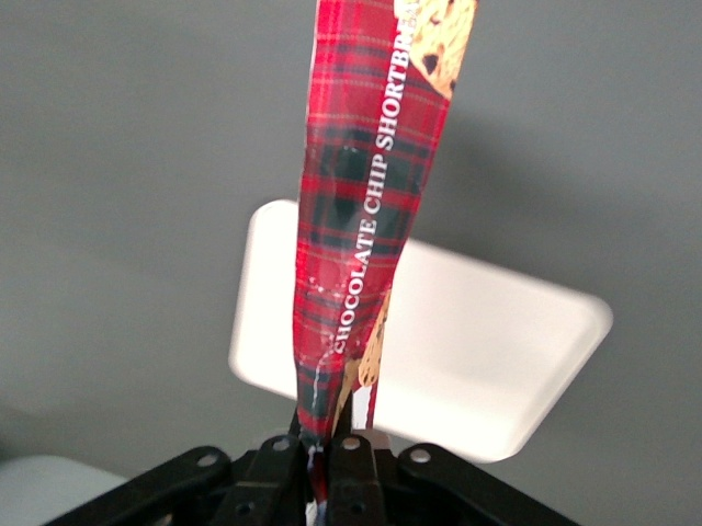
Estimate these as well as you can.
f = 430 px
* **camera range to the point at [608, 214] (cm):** 39.2
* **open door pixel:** No open door in this image.
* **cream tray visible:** Yes.
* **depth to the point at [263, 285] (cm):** 47.2
